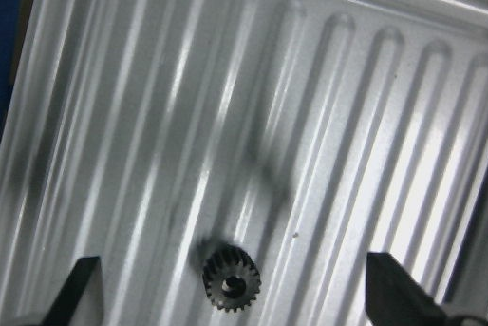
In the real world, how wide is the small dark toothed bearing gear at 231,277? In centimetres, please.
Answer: 2.1
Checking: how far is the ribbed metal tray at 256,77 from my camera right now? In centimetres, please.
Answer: 17.3
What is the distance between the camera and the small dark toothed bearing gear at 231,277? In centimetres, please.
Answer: 17.3
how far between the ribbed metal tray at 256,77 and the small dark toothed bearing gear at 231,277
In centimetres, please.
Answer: 7.9
